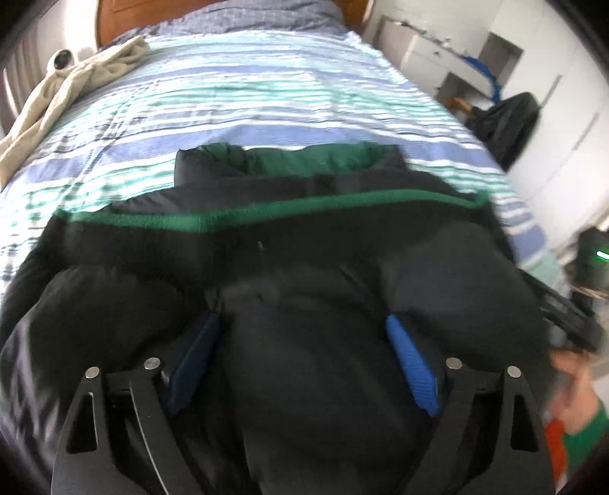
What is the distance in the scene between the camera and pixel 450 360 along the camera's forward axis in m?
0.066

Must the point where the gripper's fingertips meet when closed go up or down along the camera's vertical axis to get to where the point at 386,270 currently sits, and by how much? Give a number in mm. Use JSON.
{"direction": "up", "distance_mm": 24}

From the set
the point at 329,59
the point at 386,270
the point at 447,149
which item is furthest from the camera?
the point at 329,59

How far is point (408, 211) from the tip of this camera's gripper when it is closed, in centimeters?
9.3

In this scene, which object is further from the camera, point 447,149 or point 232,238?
point 447,149

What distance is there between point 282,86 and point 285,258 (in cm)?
37.6

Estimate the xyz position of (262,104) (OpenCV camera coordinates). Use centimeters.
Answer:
(-5.9, -21.7, 29.3)

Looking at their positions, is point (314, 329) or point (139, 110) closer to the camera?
point (314, 329)

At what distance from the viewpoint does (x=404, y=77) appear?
21.05 inches

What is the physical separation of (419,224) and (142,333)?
0.542 ft

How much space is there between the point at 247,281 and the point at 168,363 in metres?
0.057

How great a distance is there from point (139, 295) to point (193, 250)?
0.037m

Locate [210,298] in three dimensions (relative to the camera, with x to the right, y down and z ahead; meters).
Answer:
(-0.046, 0.023, 0.110)

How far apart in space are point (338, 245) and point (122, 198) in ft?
0.655

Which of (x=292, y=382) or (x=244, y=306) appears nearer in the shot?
(x=292, y=382)

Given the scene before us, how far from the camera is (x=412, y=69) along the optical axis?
3.452 ft

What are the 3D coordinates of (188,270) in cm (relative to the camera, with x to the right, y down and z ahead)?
(-5.8, 0.9, 10.9)

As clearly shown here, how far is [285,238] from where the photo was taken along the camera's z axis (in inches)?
4.78

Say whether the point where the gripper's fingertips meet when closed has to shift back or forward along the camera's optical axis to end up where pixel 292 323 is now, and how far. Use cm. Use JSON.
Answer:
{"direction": "back", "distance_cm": 3.1}

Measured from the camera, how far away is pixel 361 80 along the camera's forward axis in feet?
1.487

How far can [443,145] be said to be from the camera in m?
0.344

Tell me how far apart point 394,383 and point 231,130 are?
0.941 feet

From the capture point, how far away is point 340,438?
63mm

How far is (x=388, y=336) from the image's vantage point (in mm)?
103

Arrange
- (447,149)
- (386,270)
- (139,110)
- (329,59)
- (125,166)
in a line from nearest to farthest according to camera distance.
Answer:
(386,270), (125,166), (139,110), (447,149), (329,59)

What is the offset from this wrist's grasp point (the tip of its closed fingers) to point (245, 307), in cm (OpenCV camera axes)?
(-2.7, -0.9, -2.3)

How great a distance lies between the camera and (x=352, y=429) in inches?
2.59
